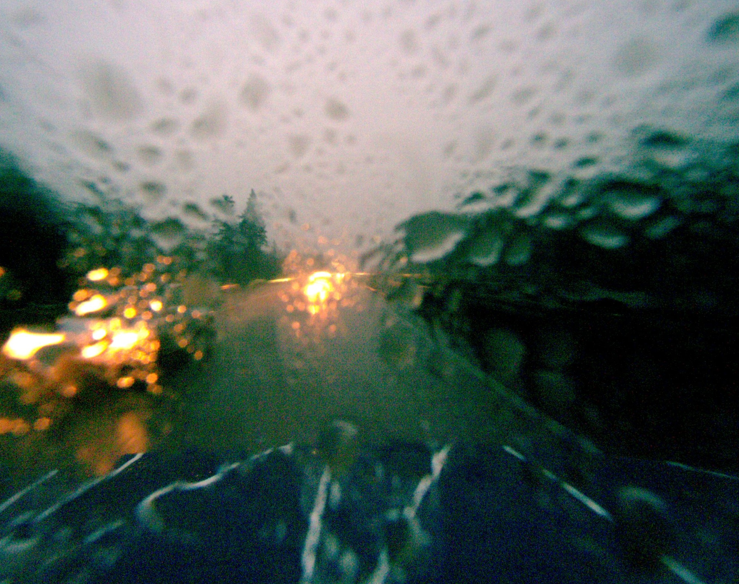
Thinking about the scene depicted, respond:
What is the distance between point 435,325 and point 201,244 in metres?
75.0

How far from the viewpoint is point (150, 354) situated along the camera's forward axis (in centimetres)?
491

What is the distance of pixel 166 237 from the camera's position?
61798 mm

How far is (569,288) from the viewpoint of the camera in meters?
6.21

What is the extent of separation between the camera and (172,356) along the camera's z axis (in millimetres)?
5668

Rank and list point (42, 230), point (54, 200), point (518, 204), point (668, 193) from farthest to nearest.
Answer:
point (518, 204) → point (668, 193) → point (42, 230) → point (54, 200)

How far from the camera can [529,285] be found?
745 centimetres

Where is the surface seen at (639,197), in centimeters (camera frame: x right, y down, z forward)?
(3110, -1107, 4222)

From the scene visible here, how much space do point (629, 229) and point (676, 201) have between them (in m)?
9.54

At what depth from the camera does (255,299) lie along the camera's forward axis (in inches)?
843

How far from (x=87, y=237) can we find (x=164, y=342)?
48.4 meters

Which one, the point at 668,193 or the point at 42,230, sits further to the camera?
the point at 668,193

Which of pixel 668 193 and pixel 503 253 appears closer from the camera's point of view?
pixel 668 193

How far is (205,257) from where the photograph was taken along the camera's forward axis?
238ft

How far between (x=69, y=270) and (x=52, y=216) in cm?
977

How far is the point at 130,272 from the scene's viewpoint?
4496 centimetres

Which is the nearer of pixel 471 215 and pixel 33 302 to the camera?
pixel 33 302

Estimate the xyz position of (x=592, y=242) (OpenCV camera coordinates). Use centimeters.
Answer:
(2587, -592, 4233)

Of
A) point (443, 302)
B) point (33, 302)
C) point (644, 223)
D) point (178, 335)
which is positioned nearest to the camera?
point (178, 335)

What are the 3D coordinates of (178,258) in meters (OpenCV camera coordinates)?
(-30.19, -5.26, 49.74)

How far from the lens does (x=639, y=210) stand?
40840 mm

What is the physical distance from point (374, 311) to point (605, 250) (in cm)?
3827

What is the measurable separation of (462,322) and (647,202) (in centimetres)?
4538
